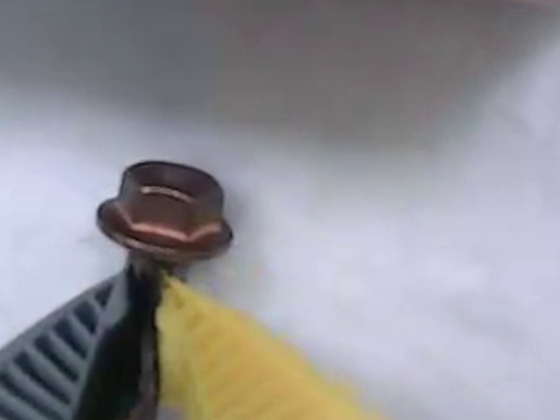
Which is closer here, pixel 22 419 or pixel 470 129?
pixel 22 419

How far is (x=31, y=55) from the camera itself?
0.132 metres

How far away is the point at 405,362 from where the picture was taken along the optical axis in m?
0.127

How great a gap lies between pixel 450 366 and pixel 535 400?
1.2 centimetres

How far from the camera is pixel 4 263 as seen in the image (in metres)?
0.141

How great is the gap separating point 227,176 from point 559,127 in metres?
0.048

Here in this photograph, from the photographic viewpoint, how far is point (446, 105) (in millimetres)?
118

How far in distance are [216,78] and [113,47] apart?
1.8cm

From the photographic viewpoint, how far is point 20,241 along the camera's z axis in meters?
0.139

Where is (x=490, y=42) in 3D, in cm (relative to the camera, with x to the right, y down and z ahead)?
(2.9, -2.3, 11.6)

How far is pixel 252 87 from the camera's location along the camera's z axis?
4.90 inches

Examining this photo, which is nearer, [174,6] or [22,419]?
[22,419]

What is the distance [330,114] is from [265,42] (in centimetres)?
1.5

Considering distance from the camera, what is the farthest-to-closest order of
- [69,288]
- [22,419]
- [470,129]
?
[69,288] → [470,129] → [22,419]

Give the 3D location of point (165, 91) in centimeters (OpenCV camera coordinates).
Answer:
(-1.8, -1.9, 12.8)

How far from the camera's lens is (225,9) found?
0.123 meters

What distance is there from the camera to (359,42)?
11.9cm

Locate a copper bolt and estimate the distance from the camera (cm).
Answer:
(164,216), 11.4 cm
